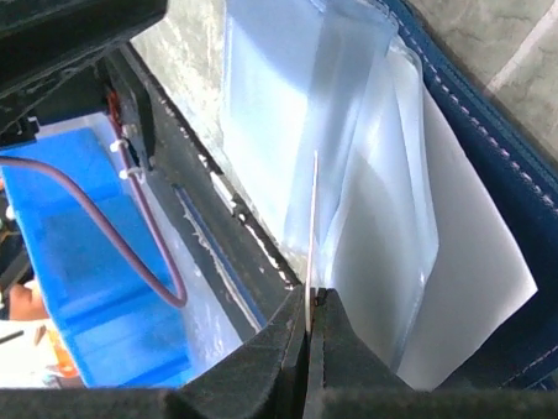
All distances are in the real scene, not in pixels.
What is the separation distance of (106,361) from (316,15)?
0.513 meters

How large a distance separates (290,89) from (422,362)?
0.272 ft

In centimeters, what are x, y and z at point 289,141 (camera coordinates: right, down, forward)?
(0.3, -2.0, 15.9)

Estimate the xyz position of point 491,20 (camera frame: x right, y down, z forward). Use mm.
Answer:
(40, -35, 98)

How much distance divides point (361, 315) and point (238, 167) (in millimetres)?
76

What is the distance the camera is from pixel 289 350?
0.095 meters

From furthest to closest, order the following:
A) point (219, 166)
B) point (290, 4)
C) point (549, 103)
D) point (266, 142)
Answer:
point (219, 166) → point (266, 142) → point (290, 4) → point (549, 103)

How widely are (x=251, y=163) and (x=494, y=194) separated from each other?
99 millimetres

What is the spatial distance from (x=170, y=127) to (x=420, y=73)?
0.838ft

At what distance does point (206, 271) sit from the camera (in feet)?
1.250

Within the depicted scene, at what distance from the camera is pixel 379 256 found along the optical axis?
143mm

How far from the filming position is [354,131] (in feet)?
0.451

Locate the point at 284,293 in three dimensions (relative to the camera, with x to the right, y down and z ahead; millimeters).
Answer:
(3, 40, 256)

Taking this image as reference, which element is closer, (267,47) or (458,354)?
(458,354)

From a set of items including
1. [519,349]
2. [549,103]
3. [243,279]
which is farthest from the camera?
[243,279]

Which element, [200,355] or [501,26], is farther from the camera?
[200,355]

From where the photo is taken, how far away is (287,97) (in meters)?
0.152

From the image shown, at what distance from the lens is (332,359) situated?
0.090 m

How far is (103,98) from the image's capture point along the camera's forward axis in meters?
0.442

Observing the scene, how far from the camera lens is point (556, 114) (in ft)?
0.298

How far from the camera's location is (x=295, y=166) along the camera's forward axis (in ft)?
0.524

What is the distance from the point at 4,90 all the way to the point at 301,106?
8.4 cm

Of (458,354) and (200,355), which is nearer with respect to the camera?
(458,354)
